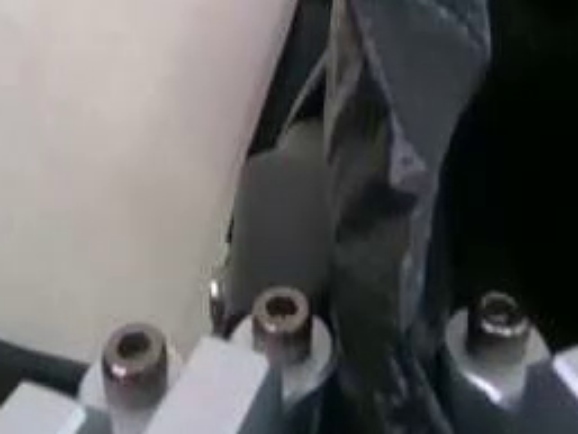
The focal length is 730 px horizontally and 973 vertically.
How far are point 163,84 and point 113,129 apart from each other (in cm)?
3.6

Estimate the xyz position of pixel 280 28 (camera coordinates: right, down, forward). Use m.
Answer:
(-0.004, -0.072, 0.367)

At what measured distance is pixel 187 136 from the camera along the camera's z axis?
0.401 meters

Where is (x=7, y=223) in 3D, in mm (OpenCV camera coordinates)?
(-164, 3, 426)

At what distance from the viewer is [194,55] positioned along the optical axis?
37.4 cm

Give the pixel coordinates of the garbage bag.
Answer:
[412,46]

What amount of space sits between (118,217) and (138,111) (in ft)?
0.202

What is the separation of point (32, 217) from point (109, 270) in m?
0.053

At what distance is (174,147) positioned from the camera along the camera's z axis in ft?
1.330

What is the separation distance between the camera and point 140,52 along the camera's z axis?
1.214 ft

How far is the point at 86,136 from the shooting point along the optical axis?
1.299 feet

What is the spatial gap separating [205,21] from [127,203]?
10.6 centimetres

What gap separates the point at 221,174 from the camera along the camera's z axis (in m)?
0.418

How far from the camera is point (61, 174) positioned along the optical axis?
0.409 metres

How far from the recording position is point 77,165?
40.7cm
